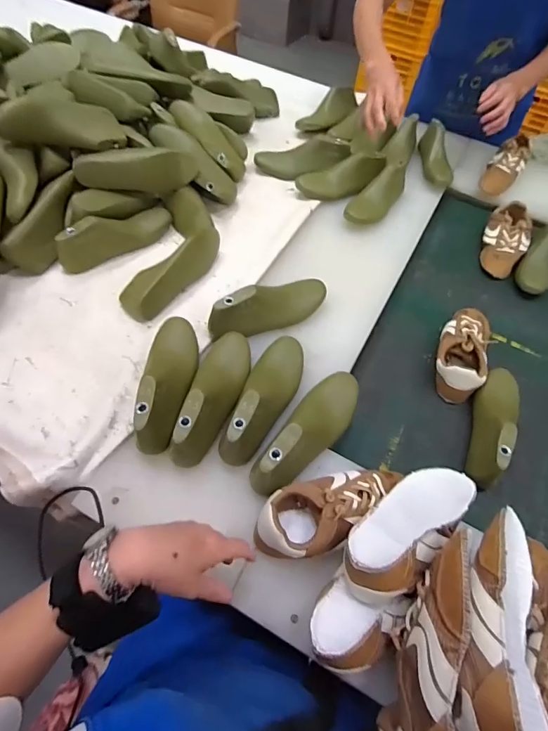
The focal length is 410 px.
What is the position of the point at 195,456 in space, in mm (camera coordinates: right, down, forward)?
(-110, 127, 568)

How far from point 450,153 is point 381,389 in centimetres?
82.4

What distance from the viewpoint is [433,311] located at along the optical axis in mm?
827

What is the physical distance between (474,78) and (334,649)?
1.294m

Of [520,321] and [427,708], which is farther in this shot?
[520,321]

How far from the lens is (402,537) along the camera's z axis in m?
0.452

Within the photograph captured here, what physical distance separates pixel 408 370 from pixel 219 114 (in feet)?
2.589

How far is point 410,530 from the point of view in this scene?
462 millimetres

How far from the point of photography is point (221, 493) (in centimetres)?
56.2

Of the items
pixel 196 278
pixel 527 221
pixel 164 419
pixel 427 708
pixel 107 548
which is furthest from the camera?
pixel 527 221

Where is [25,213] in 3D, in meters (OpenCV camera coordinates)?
(-0.445, -0.272, 0.726)

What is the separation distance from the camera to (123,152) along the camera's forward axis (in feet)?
2.641

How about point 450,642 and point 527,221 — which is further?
point 527,221

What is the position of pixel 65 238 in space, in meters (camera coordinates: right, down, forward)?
(-0.367, -0.223, 0.715)

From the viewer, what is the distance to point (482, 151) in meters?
1.111

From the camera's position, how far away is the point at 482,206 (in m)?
1.036

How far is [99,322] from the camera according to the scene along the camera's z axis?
27.88 inches

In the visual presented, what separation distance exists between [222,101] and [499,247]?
0.770 metres

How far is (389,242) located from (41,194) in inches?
27.32

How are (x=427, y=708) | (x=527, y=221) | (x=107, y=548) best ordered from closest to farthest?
(x=107, y=548), (x=427, y=708), (x=527, y=221)

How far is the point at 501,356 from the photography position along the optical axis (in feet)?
2.612

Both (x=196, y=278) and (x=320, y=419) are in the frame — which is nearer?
(x=320, y=419)

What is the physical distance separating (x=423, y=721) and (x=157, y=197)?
3.102 feet
